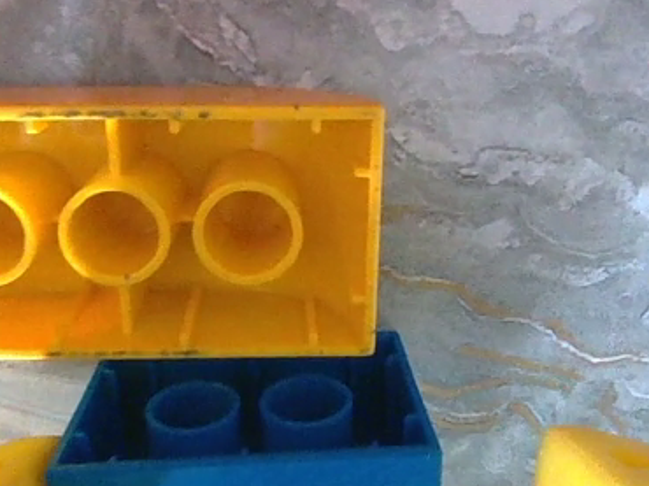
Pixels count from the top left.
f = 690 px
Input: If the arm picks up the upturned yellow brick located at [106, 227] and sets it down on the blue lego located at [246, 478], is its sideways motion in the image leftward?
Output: No
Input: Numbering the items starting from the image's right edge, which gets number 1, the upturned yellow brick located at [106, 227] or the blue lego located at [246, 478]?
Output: The blue lego
